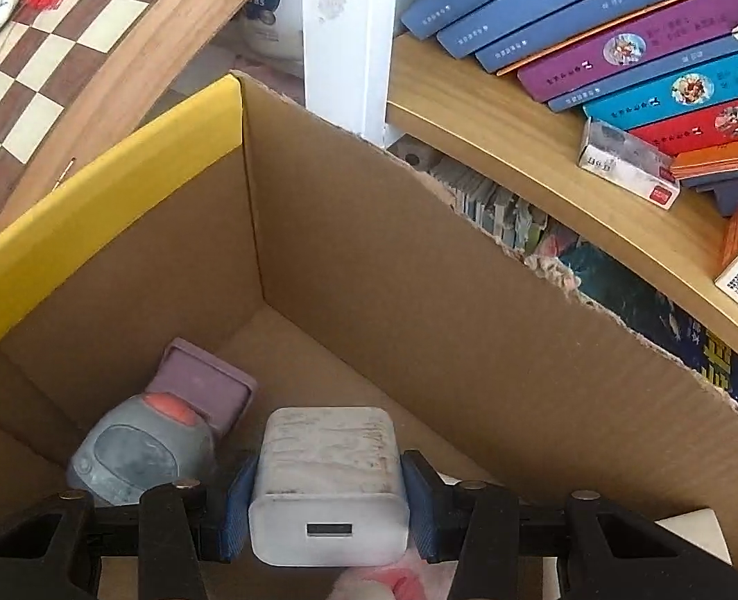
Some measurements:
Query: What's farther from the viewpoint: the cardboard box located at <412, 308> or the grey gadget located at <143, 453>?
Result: the cardboard box
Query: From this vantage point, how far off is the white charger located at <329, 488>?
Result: about 11.7 centimetres
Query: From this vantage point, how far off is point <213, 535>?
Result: about 8.6 centimetres
